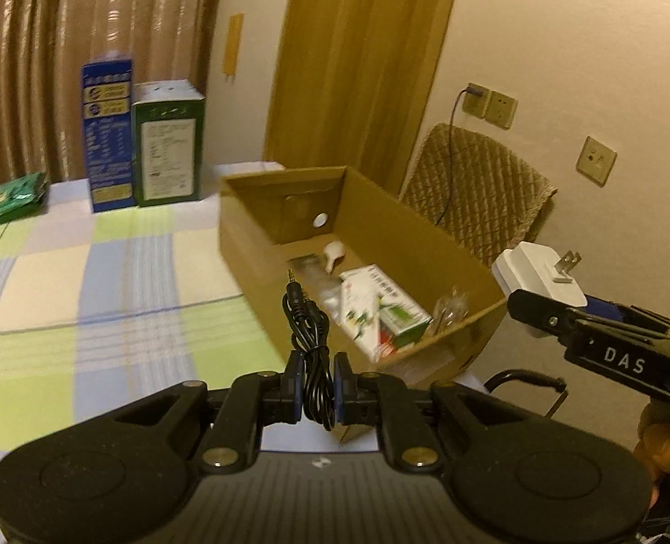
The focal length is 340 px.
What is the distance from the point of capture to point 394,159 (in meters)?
1.040

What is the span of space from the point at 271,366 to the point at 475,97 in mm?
866

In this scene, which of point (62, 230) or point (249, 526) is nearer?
point (249, 526)

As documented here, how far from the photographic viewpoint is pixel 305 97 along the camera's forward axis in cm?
75.9

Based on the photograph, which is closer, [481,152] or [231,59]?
[481,152]

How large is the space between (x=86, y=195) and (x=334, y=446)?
25.83 inches

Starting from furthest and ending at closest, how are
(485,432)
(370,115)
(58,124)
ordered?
(58,124), (370,115), (485,432)

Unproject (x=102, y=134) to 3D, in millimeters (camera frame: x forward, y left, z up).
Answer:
(438, 386, 233)

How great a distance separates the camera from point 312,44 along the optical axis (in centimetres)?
67.5

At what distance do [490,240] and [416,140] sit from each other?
442 millimetres

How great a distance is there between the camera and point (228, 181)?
42.6 centimetres

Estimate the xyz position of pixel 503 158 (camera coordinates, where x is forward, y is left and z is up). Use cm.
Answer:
(72.9, -41.4, 27.8)

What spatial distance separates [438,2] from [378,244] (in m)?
0.809

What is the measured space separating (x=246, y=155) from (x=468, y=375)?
0.830 m

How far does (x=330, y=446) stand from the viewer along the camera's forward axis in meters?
0.296

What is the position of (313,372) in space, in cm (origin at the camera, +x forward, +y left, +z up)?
(13.7, 0.9, -4.2)

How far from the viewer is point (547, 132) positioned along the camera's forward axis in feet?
2.132

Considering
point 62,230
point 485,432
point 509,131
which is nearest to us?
point 485,432

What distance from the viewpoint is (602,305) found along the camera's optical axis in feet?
0.618

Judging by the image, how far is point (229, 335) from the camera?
38.3cm

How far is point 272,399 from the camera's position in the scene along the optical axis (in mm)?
93

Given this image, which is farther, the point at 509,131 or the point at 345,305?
the point at 509,131

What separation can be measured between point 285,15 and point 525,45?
0.594 metres
